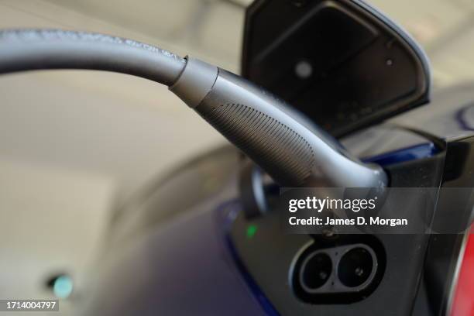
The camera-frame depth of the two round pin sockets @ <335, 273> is 15 in.
